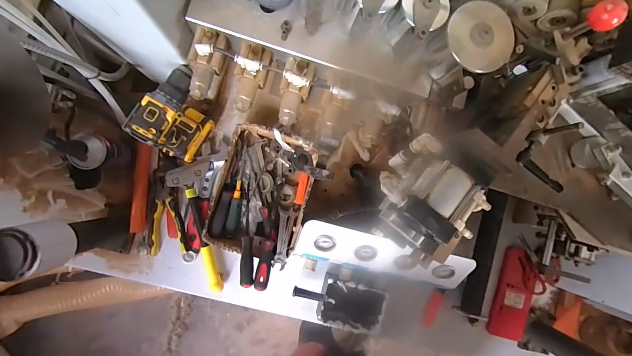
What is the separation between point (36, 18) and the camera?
1.340 feet

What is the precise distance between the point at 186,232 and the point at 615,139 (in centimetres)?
83.5

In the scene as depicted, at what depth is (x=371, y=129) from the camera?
49.4 cm

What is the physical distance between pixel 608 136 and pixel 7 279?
92.2 cm

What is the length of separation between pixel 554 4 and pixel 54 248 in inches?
32.60

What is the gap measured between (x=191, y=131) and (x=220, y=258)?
0.31m

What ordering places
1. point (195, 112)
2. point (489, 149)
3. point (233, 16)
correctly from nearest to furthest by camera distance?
point (489, 149) < point (233, 16) < point (195, 112)

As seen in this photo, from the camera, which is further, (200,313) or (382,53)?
(200,313)

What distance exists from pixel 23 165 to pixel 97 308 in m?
0.72

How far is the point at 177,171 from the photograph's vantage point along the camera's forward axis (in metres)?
0.70

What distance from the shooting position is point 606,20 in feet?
1.06

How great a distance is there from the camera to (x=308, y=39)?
1.548 feet

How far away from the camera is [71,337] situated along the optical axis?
1142 mm

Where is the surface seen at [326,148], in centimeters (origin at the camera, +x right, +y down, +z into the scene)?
(2.0, -5.9, 59.4)

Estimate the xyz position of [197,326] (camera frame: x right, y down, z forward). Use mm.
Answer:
(-490, 613, 1236)

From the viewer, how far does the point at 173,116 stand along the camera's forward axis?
1.658 ft

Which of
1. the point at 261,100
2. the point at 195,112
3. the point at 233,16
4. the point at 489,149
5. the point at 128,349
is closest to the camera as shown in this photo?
the point at 489,149

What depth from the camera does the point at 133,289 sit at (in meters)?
1.20

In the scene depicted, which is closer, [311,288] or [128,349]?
[311,288]

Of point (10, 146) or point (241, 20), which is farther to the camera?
point (10, 146)

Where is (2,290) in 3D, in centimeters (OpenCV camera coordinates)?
(-109.5, 39.5, 104.9)

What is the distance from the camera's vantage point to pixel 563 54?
377 mm

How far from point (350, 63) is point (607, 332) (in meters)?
1.09
